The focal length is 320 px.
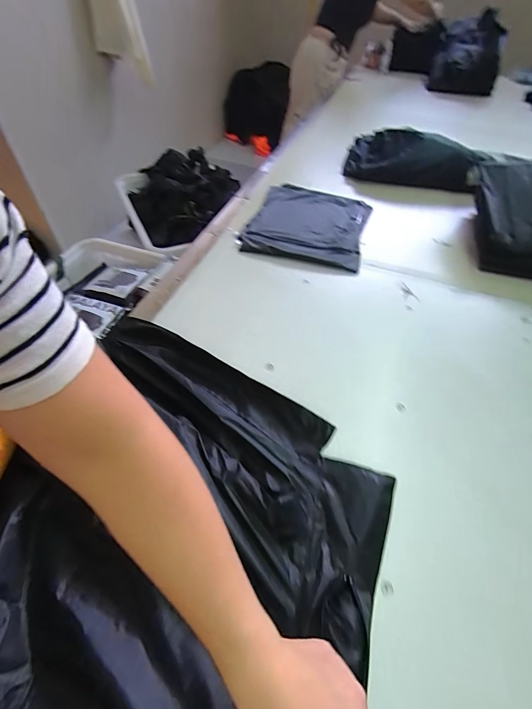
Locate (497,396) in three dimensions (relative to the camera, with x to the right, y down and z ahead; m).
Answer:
(0.388, 0.071, 0.542)

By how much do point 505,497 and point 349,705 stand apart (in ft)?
1.257

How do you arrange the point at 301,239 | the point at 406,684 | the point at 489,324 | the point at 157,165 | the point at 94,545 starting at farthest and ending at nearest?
1. the point at 157,165
2. the point at 301,239
3. the point at 489,324
4. the point at 406,684
5. the point at 94,545

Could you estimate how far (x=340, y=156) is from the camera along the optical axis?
107.9cm

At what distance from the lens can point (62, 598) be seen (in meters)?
0.328

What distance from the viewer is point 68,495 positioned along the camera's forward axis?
39.4 centimetres

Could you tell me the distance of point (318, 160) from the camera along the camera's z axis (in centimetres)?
111.7

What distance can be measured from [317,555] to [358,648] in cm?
8.5

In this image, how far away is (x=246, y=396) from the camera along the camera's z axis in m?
0.493

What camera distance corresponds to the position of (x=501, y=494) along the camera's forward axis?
478 millimetres

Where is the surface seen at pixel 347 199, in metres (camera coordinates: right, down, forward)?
(0.225, -0.432, 0.898)

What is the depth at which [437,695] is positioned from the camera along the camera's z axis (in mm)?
411

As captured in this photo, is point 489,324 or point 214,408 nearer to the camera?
point 214,408

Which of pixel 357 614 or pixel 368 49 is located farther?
pixel 368 49

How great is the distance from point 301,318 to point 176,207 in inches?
49.33

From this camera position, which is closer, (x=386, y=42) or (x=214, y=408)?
(x=214, y=408)

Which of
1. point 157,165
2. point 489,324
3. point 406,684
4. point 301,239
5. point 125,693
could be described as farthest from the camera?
point 157,165

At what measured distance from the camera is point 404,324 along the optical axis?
2.112 feet

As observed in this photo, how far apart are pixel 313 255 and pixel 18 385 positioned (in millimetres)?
657

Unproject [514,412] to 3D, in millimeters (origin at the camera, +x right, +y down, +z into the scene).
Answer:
(403, 94, 525)

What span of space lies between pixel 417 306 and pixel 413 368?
152mm

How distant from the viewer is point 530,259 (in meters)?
0.721

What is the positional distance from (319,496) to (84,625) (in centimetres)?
27.5
